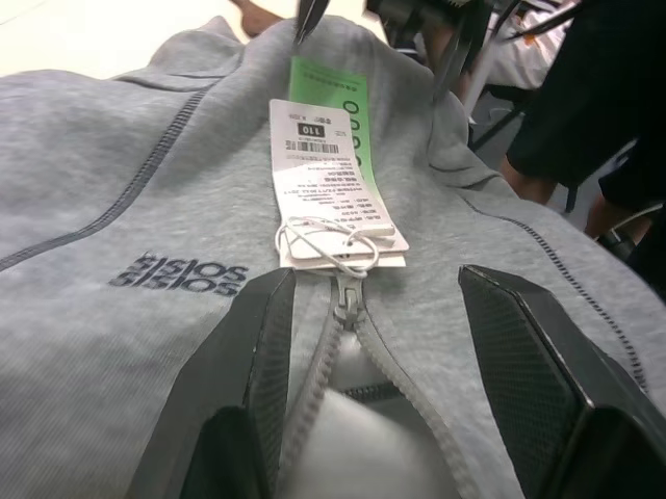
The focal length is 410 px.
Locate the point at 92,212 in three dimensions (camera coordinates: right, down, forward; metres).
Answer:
(-0.081, -0.013, 0.137)

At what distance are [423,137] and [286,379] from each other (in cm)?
19.4

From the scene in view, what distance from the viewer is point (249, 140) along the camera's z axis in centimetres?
19.1

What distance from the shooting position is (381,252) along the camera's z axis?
15.1 centimetres

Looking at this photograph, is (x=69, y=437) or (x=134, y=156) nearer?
(x=69, y=437)

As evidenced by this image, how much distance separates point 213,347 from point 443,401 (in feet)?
0.242

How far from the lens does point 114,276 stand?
117 mm

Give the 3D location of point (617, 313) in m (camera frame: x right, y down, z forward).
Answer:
(0.102, 0.023, 0.146)

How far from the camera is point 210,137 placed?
0.173 meters

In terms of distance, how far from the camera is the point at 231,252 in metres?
0.138

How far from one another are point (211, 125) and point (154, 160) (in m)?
0.031

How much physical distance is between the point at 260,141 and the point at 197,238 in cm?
7.2

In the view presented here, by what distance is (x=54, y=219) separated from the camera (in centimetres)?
12.9

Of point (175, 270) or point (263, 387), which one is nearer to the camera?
point (263, 387)

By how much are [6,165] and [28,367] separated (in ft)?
0.261

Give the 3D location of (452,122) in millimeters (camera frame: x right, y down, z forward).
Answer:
(74, -80, 254)

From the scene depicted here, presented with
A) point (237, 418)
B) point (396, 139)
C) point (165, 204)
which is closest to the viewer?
point (237, 418)

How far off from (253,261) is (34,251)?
0.205ft

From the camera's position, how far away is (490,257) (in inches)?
7.03

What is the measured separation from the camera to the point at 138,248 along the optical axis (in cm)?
13.1

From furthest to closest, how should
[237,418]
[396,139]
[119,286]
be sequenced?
[396,139]
[119,286]
[237,418]

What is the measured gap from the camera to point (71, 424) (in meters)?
0.081
